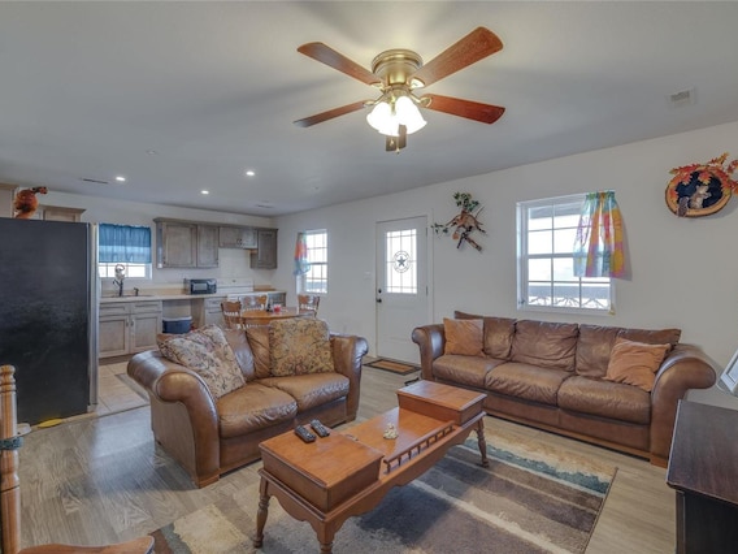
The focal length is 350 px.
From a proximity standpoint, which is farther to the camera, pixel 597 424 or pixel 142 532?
pixel 597 424

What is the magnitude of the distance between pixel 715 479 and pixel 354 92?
8.28ft

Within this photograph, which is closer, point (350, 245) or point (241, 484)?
point (241, 484)

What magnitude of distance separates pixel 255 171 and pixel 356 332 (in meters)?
2.95

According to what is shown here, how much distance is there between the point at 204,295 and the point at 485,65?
18.6ft

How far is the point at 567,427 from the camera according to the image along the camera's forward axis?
113 inches

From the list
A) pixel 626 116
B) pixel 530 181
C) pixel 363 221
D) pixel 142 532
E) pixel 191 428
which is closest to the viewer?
pixel 142 532

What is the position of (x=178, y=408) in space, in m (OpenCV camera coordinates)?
(-1.26, 0.87, 2.36)

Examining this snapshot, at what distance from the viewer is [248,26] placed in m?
1.69

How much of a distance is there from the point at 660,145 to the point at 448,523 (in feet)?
11.6

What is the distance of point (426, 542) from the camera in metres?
1.77

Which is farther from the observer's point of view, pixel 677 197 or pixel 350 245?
pixel 350 245

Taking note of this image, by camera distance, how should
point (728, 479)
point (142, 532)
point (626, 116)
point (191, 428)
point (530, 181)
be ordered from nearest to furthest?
point (728, 479)
point (142, 532)
point (191, 428)
point (626, 116)
point (530, 181)

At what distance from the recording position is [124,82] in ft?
7.21

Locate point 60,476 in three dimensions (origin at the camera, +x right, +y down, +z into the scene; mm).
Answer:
(-2037, 1317, 2365)

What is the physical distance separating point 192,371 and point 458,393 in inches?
72.6

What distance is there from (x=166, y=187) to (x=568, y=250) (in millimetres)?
5140

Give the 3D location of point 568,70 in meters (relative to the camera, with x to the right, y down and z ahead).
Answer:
(1.17, -1.21, 2.06)

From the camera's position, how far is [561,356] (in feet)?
11.0

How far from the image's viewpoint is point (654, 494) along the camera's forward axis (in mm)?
2139

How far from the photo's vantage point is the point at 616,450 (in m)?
2.68

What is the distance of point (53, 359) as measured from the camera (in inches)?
128

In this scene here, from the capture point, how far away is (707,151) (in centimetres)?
293
